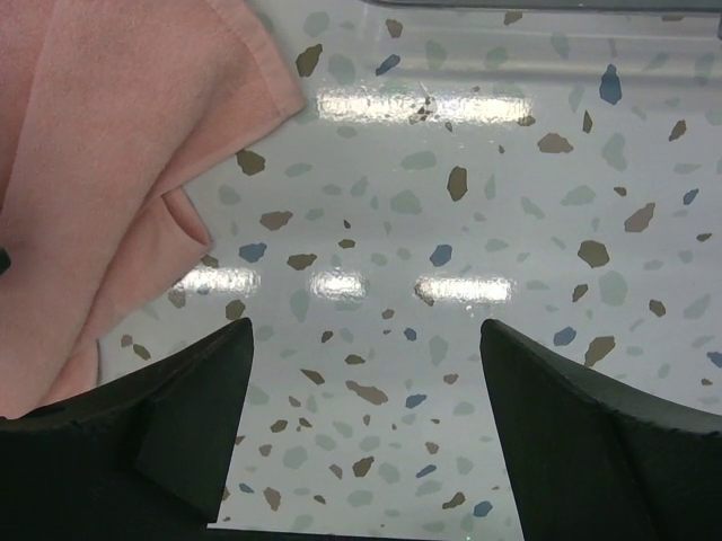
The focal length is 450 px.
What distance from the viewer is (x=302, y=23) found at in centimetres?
25.2

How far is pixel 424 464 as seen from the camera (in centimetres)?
32.1

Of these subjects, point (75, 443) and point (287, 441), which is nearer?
point (75, 443)

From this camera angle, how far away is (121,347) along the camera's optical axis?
0.306 m

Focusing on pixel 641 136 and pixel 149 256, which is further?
pixel 149 256

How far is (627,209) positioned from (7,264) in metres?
0.354

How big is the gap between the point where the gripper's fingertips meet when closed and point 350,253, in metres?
0.140

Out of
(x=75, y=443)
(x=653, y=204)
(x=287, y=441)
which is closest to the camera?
(x=75, y=443)

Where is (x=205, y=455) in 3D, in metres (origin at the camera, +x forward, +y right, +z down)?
(0.106, -0.039, 0.043)

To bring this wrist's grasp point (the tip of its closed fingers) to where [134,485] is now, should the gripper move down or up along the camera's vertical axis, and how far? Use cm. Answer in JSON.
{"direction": "down", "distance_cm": 1.7}

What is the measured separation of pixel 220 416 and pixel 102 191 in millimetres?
206

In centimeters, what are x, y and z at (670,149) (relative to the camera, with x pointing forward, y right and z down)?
(26.2, 18.0, -7.7)

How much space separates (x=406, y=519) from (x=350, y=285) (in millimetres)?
187

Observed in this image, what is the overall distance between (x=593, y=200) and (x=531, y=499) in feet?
0.723

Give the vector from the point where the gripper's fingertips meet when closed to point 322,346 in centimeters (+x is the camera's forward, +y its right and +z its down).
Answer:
(15.2, -3.1, 2.9)

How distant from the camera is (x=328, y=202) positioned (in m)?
0.277

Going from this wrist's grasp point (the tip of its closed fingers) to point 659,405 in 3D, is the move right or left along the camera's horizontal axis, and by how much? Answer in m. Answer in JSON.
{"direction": "right", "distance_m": 0.053}

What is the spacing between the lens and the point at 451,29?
0.251 m

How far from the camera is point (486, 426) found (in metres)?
0.312

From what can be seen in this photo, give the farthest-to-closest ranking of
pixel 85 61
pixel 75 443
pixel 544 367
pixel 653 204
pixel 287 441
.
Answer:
1. pixel 287 441
2. pixel 653 204
3. pixel 85 61
4. pixel 544 367
5. pixel 75 443

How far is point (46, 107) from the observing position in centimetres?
24.6

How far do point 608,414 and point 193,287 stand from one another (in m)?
0.272

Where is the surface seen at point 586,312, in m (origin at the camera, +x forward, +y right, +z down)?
(0.289, 0.142, 0.023)

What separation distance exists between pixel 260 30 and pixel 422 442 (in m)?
0.286

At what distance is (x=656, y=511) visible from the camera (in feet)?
0.202

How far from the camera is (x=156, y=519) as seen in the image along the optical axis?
0.269 ft
